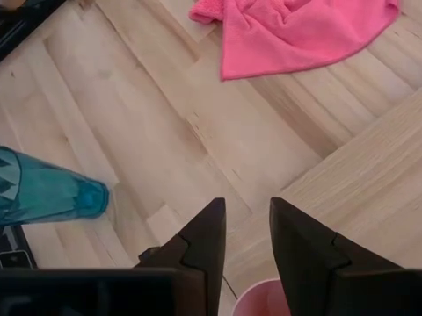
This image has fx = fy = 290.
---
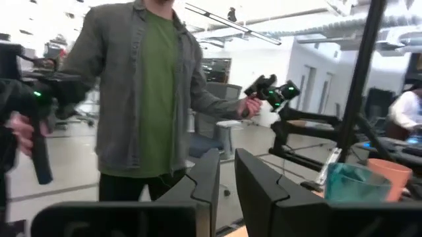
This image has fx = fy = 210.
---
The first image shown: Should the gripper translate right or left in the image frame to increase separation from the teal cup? Right
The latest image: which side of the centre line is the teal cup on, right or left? Right
